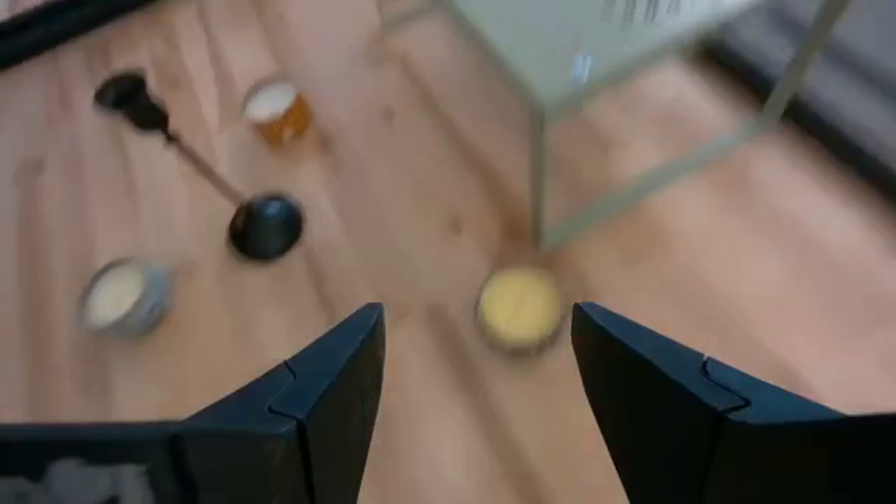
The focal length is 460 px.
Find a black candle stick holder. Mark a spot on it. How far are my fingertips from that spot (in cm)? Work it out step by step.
Where the fingertips would meet: pixel (490, 327), depth ≈ 10.9 cm
Black candle stick holder: pixel (266, 223), depth ≈ 38.8 cm
Ahead = object depth − fingertip depth = 38.8 − 10.9 = 27.9 cm
Right of the fingertips ≈ -16.3 cm
Down from the fingertips ≈ -4.1 cm
Straight-line distance = √(ahead² + right² + down²) = √(27.9² + (-16.3)² + (-4.1)²) = 32.6 cm
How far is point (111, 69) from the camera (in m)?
0.546
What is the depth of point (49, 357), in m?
0.379
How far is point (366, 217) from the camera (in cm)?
39.3
